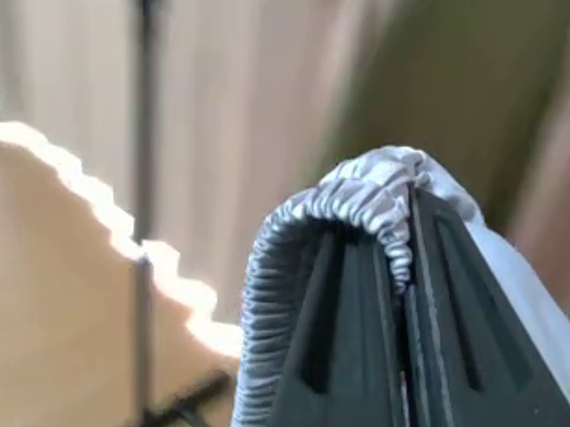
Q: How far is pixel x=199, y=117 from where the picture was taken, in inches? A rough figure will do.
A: 42 in
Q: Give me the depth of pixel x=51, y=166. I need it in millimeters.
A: 1631 mm
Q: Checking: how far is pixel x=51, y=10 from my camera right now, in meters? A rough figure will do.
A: 1.29 m
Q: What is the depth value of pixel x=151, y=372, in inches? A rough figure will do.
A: 47 in
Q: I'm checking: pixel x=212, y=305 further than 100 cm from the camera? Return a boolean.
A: true
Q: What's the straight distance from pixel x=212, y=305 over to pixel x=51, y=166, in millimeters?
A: 659 mm
